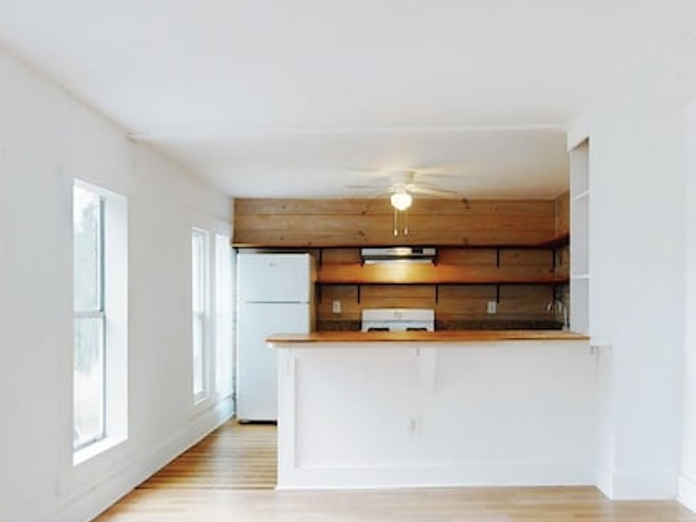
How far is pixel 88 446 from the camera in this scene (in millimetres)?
3899

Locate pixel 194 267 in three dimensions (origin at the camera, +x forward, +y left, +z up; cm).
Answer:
(604, 141, -7)

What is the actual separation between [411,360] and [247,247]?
307 cm

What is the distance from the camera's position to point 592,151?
153 inches

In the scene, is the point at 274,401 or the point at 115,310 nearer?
the point at 115,310

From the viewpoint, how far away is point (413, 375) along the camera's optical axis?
13.9 ft

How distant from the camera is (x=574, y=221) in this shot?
4362 millimetres

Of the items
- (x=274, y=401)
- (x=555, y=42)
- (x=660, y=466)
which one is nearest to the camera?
(x=555, y=42)

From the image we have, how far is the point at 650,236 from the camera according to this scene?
384 cm

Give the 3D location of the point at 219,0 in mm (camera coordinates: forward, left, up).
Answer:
(2427, 463, 943)

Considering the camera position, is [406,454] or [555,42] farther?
[406,454]

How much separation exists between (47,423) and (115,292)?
112cm

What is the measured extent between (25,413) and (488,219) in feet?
16.3

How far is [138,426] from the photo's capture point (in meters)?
4.36

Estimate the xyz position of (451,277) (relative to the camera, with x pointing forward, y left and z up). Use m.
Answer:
(6.86, -1.11, -0.18)

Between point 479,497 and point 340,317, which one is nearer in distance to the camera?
point 479,497

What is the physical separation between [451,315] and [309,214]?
74.7 inches

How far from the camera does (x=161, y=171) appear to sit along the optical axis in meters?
4.92

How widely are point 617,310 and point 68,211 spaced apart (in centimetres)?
318

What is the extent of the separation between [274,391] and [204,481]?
202 cm

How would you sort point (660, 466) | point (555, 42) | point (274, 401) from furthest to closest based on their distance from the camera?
point (274, 401) > point (660, 466) > point (555, 42)

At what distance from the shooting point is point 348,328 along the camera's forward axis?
711 centimetres

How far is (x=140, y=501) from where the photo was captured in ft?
12.9
